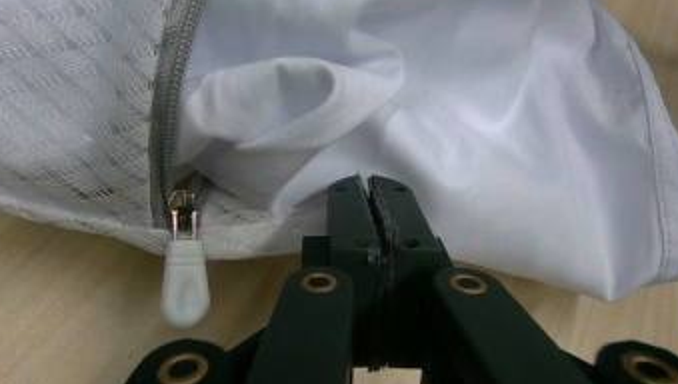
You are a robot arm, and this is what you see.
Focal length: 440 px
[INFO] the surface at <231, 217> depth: 3.8 in
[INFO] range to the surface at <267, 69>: 3.1 in
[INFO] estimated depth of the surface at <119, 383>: 4.5 in
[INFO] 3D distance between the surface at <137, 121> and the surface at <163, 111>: 0.2 in
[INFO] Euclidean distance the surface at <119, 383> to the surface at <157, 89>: 3.3 in
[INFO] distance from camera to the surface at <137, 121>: 3.0 in
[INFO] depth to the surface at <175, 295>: 3.2 in
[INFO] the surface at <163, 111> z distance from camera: 3.0 in
